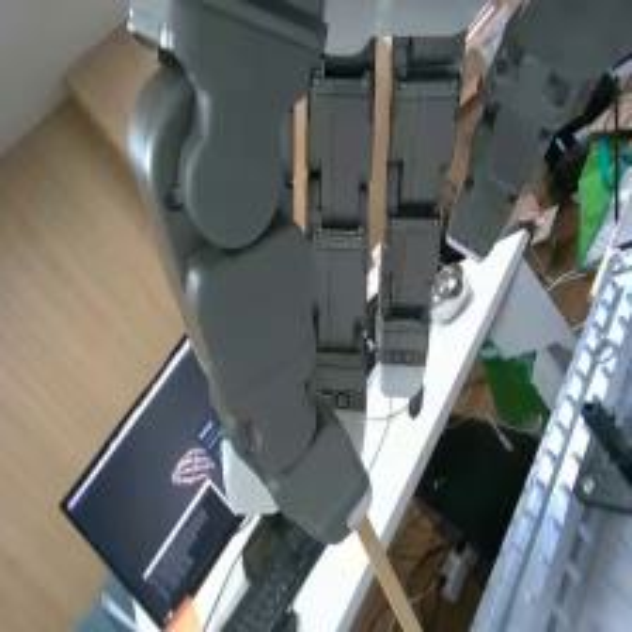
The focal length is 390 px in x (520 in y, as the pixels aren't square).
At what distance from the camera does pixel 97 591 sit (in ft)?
7.35

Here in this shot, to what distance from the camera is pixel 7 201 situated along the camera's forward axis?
228.8cm

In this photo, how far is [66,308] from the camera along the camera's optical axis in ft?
7.67

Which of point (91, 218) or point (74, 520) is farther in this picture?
point (91, 218)

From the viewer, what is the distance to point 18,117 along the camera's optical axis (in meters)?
2.23

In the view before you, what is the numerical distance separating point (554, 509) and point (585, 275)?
1.82 metres

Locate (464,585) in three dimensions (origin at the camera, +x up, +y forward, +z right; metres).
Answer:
(-0.715, 1.341, 0.503)

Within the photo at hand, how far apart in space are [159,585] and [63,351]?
6.262 feet

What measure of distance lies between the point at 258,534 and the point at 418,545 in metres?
0.93

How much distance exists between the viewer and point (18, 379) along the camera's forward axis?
87.25 inches

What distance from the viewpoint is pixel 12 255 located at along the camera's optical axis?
2.27 metres

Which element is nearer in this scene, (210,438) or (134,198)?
(210,438)

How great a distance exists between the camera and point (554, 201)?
7.579 ft

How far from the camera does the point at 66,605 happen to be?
2.18 m

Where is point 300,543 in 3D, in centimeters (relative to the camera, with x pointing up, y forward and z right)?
(-34.4, 76.8, -3.9)

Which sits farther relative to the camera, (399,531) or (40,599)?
(40,599)

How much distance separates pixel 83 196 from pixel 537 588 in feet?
9.21

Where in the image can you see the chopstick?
(387,582)
